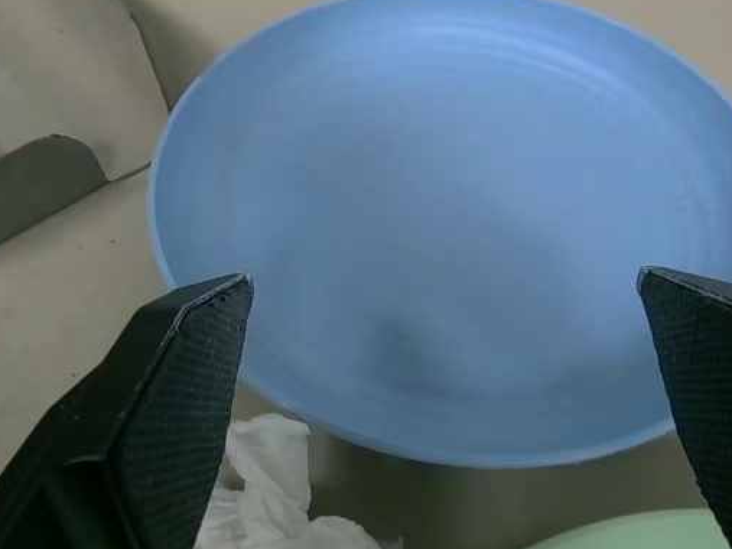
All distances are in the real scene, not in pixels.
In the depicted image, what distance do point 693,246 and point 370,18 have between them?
15.0cm

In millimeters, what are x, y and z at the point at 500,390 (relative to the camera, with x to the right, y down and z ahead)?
(36, 31, 152)

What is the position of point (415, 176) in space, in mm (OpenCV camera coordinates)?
(18, -35, 204)

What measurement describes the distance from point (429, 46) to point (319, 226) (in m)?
0.101

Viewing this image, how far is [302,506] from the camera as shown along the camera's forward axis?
0.122 meters

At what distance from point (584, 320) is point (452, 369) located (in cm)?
4.5

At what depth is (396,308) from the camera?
6.76 inches

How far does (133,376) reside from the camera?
6.5cm

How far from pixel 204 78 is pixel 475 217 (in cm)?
10.3

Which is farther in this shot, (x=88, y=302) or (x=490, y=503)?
(x=88, y=302)

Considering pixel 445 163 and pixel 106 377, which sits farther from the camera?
pixel 445 163

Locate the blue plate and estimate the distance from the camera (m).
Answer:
(471,218), 0.193 m

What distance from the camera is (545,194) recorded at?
7.86 inches

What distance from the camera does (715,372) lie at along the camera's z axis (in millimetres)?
76

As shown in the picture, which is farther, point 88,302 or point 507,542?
point 88,302

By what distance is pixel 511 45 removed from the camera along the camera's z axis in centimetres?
23.3

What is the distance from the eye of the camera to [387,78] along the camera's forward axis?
23.2 centimetres

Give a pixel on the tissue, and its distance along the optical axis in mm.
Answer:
(292,538), 116 mm

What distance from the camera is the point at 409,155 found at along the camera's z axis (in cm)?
21.1
